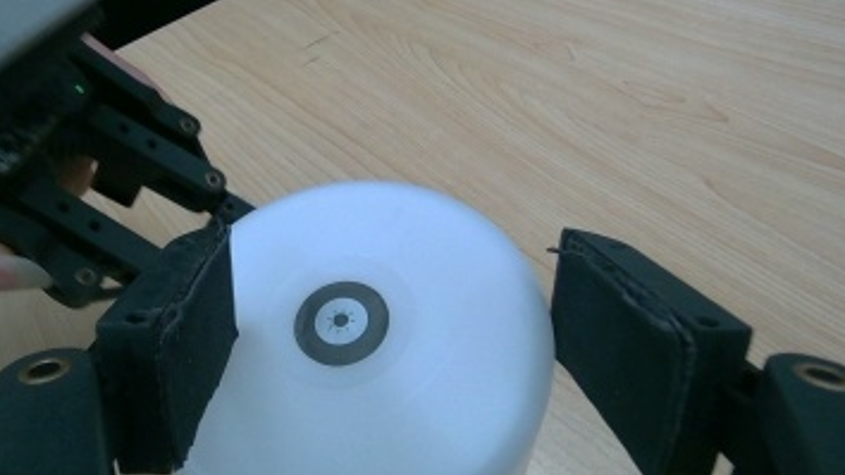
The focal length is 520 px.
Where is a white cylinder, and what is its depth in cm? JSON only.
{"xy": [375, 414], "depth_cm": 8.0}
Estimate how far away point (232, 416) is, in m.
0.083
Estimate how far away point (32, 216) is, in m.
0.146
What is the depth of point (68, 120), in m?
0.161
